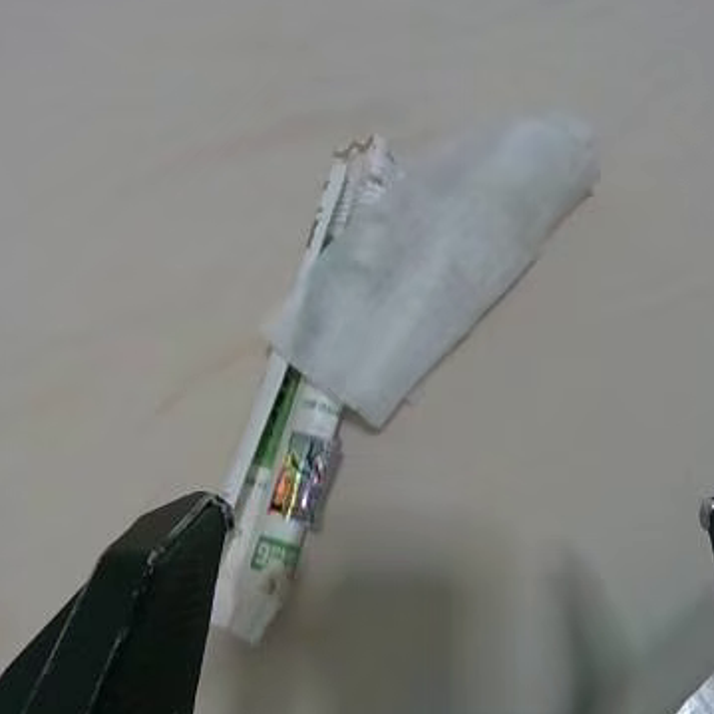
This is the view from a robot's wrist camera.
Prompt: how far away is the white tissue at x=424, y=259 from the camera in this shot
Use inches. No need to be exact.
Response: 10

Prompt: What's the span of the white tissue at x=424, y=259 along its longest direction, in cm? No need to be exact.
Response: 12

